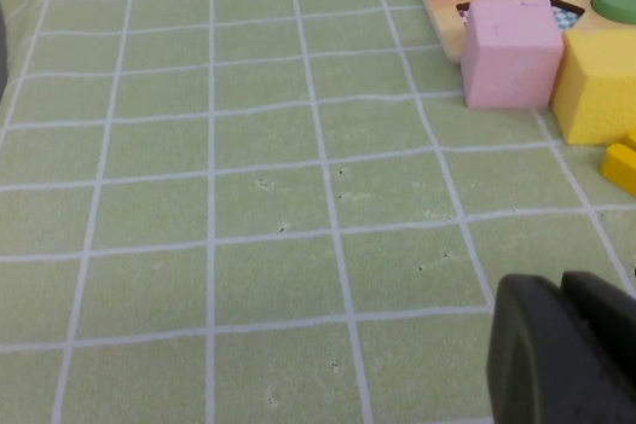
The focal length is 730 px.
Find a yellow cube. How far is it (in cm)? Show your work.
Location: (608, 83)
Edges: (602, 29), (602, 144)
Apparent size = 144 - 29 = 115 px
Physical size: about 5.0 cm
Distance from the camera = focal length * physical size / apparent size = 730 * 5.0 / 115 = 31.7 cm
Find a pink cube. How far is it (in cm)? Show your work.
Location: (509, 52)
Edges: (463, 53), (562, 53)
Apparent size = 562 - 463 = 99 px
Physical size: about 4.4 cm
Distance from the camera = focal length * physical size / apparent size = 730 * 4.4 / 99 = 32.4 cm
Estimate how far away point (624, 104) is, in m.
0.308
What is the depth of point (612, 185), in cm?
30.7
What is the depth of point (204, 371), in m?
0.255
